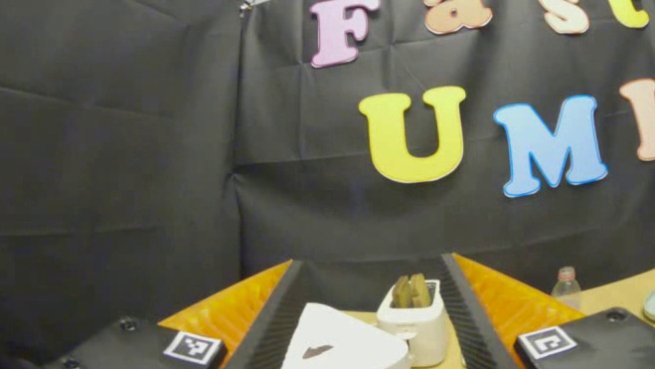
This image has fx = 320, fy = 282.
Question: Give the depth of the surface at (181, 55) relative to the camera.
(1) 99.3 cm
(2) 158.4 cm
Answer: 1

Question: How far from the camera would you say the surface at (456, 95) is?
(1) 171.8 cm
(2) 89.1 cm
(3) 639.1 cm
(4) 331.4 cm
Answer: 2

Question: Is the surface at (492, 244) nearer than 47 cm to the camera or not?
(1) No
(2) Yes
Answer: 1

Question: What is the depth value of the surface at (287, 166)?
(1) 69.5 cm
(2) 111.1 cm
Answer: 2

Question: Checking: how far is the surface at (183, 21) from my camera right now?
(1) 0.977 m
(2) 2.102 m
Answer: 1

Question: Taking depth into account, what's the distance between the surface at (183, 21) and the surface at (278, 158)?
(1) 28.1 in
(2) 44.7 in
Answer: 1

